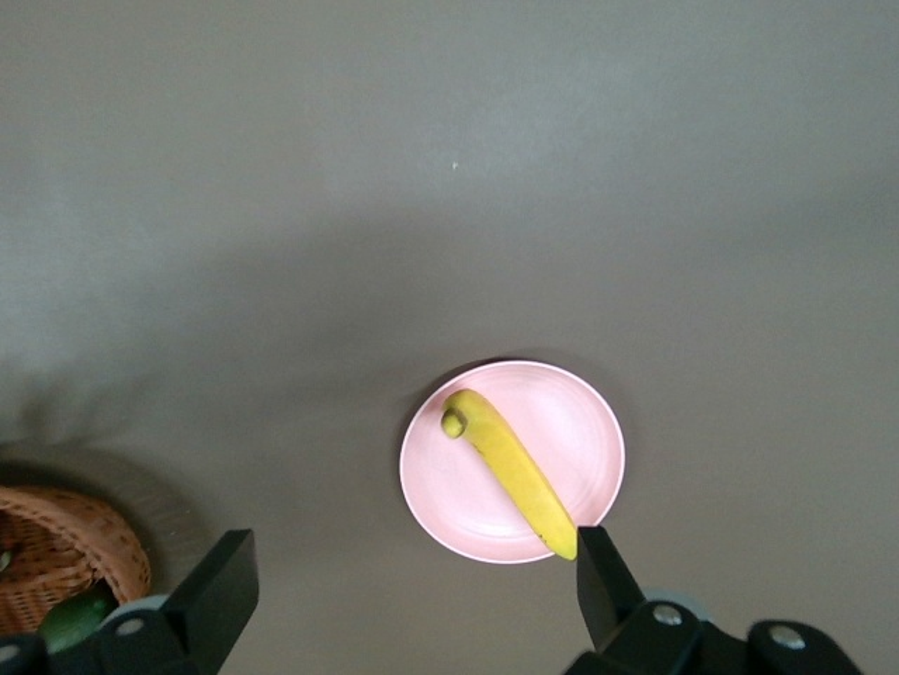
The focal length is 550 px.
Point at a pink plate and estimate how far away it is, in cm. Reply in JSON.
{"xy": [569, 429], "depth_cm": 47.9}
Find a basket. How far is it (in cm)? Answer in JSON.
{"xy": [82, 530], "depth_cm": 42.6}
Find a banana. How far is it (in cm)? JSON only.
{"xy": [469, 418], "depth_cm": 45.0}
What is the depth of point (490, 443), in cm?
45.3
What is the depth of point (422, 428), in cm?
46.7
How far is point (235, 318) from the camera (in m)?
0.45
